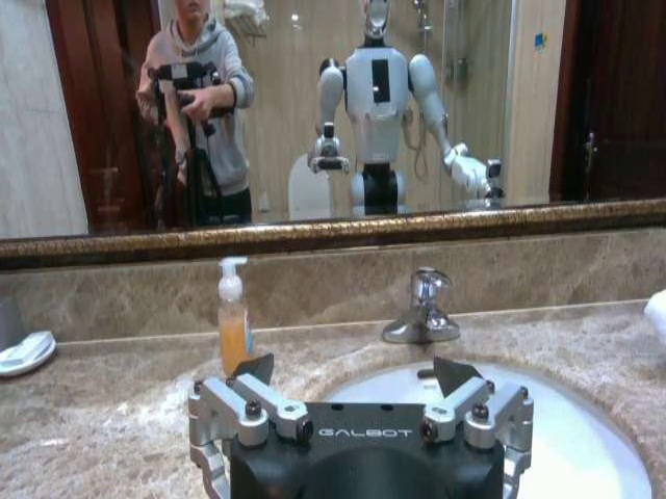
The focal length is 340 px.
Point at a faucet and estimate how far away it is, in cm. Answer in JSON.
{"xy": [424, 322], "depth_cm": 66.0}
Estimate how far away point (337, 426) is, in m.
0.127
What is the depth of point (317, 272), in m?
0.715
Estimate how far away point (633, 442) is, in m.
0.440
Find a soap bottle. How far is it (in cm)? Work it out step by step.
Pixel: (236, 345)
Endpoints: (219, 317), (247, 316)
Size in pixels = √((247 - 219)² + (317 - 316)²) = 28 px
Real size ≈ 4.5 cm
Distance from the camera = focal length × real size / size in pixels = 340 × 4.5 / 28 = 54.6 cm
